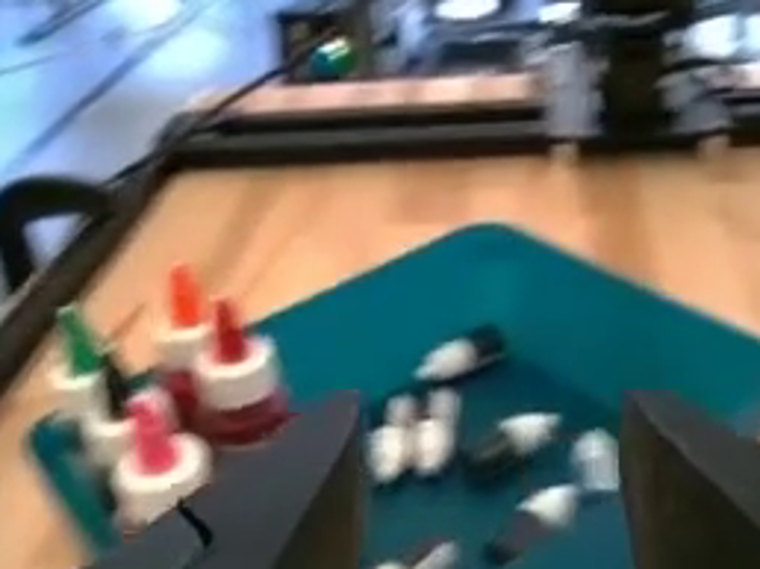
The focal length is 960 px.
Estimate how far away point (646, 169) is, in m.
0.68
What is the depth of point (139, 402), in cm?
29.4
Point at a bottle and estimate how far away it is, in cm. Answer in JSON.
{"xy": [240, 375], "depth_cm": 34.0}
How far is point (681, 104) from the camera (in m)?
0.72
